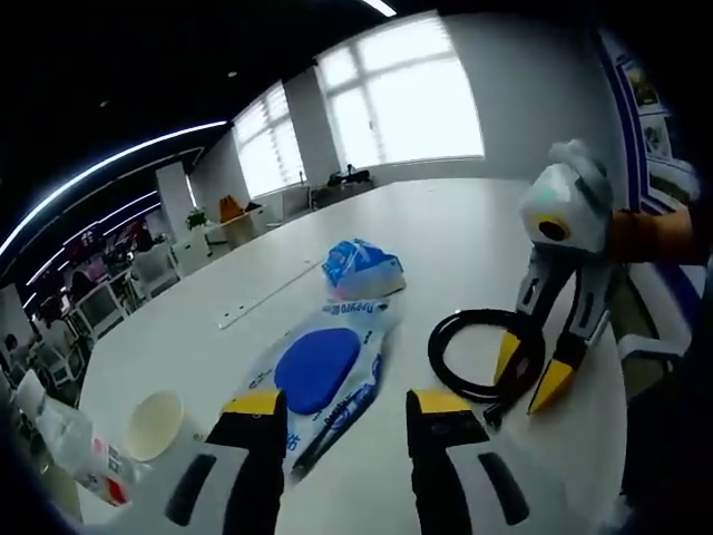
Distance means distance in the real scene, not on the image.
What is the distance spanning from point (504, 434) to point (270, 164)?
15.034ft

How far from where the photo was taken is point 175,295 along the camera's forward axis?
0.625 metres

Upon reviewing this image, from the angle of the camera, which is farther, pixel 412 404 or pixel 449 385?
pixel 449 385

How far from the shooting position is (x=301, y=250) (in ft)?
2.200

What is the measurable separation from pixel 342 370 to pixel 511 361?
158 mm

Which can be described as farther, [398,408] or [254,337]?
[254,337]

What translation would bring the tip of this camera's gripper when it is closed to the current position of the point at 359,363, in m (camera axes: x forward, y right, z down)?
(0.101, 0.009, 0.029)

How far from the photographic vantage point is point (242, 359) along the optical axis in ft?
0.949

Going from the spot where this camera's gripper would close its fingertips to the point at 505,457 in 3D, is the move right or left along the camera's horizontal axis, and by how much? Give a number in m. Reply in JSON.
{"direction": "right", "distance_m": 0.049}

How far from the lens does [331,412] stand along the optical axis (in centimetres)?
17.7

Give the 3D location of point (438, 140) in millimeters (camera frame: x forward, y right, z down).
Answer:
(1963, 871, -1446)

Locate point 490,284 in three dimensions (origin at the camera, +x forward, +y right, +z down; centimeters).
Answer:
(31.3, 20.9, 0.1)

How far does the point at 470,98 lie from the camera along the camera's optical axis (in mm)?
1470

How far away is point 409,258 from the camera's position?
459mm

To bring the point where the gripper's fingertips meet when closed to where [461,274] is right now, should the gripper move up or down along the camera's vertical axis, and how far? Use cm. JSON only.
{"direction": "up", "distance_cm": 6.6}

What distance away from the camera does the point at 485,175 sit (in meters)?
1.773

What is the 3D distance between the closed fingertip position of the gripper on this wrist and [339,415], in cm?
8.2

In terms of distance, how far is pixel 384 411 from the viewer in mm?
186

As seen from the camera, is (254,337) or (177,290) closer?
(254,337)

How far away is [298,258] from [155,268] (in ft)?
8.052

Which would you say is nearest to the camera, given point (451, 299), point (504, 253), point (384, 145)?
point (451, 299)

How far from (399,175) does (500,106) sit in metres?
1.386

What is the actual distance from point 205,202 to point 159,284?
4.323 meters

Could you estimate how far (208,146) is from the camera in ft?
14.433

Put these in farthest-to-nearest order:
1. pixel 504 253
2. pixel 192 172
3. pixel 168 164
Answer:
pixel 192 172
pixel 168 164
pixel 504 253

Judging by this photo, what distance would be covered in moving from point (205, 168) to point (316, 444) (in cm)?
684.3

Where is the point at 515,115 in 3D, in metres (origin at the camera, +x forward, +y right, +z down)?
(1.254, 1.391, -1.439)
